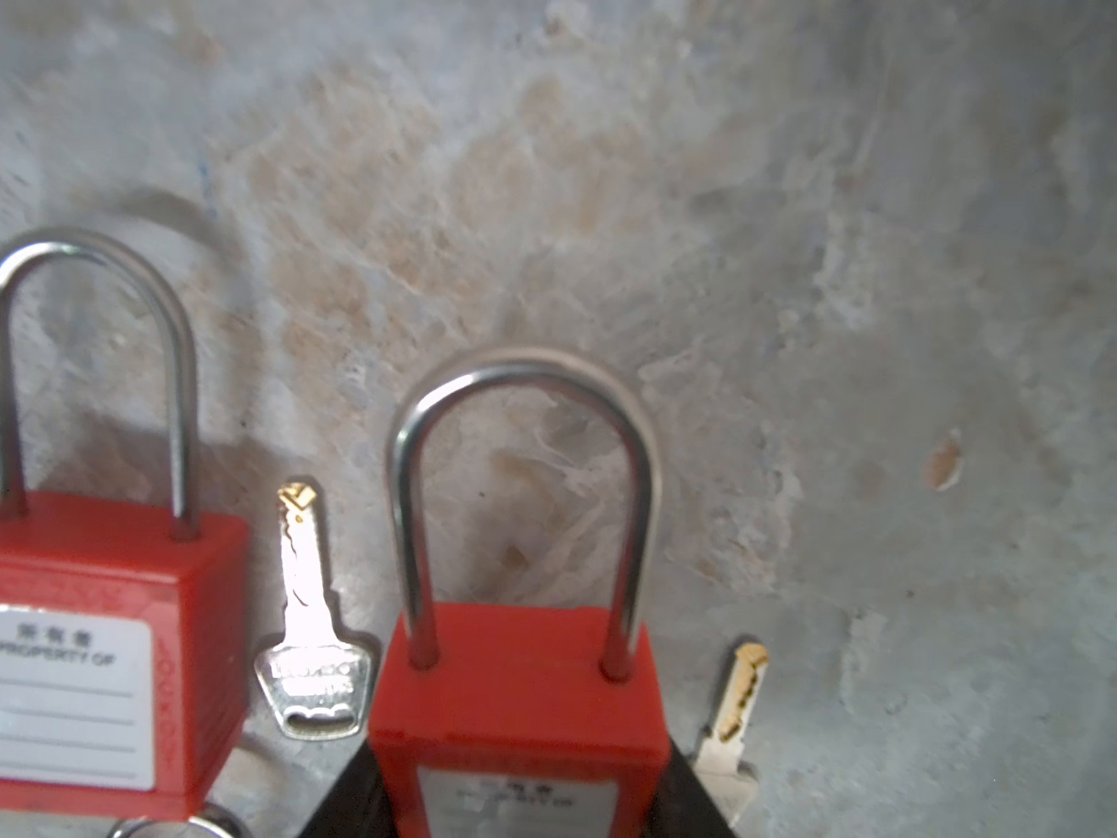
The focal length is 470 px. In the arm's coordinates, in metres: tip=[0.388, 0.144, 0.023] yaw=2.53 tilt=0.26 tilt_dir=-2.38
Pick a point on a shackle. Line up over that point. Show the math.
Shackle: at (56, 242)
Going straight down, the gripper lands at: (498, 694)
Offset right in the image ≈ -0.064 m
Offset up in the image ≈ 0.083 m
Image right, in the arm's axes = (cos(yaw), sin(yaw)) = (cos(2.53), sin(2.53)) = (-0.819, 0.574)
Image up, in the arm's axes = (-sin(yaw), cos(yaw)) = (-0.574, -0.819)
Move = offset right × image right + offset up × image up = -0.064 × (-0.819, 0.574) + 0.083 × (-0.574, -0.819) = (0.005, -0.105) m
New position = tip + move = (0.388, 0.144) + (0.005, -0.105) = (0.393, 0.039) m
Length of the move = √(0.005² + (-0.105)²) = 0.105 m
Lined up to begin with (within 0.02 m)? 0.105 ≥ 0.02, so no
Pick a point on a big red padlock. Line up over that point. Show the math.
Big red padlock: at (79, 598)
Going straight down, the gripper lands at: (498, 694)
Offset right in the image ≈ -0.062 m
Offset up in the image ≈ 0.036 m
Image right, in the arm's axes = (cos(yaw), sin(yaw)) = (cos(2.53), sin(2.53)) = (-0.819, 0.574)
Image up, in the arm's axes = (-sin(yaw), cos(yaw)) = (-0.574, -0.819)
Move = offset right × image right + offset up × image up = -0.062 × (-0.819, 0.574) + 0.036 × (-0.574, -0.819) = (0.030, -0.065) m
New position = tip + move = (0.388, 0.144) + (0.030, -0.065) = (0.418, 0.079) m
Length of the move = √(0.030² + (-0.065)²) = 0.072 m
Lined up to begin with (within 0.02 m)? 0.072 ≥ 0.02, so no
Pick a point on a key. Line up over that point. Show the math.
Key: at (317, 670)
Going straight down, the gripper lands at: (498, 694)
Offset right in the image ≈ -0.037 m
Offset up in the image ≈ 0.008 m
Image right, in the arm's axes = (cos(yaw), sin(yaw)) = (cos(2.53), sin(2.53)) = (-0.819, 0.574)
Image up, in the arm's axes = (-sin(yaw), cos(yaw)) = (-0.574, -0.819)
Move = offset right × image right + offset up × image up = -0.037 × (-0.819, 0.574) + 0.008 × (-0.574, -0.819) = (0.026, -0.028) m
New position = tip + move = (0.388, 0.144) + (0.026, -0.028) = (0.414, 0.116) m
Length of the move = √(0.026² + (-0.028)²) = 0.038 m
Lined up to begin with (within 0.02 m)? 0.038 ≥ 0.02, so no
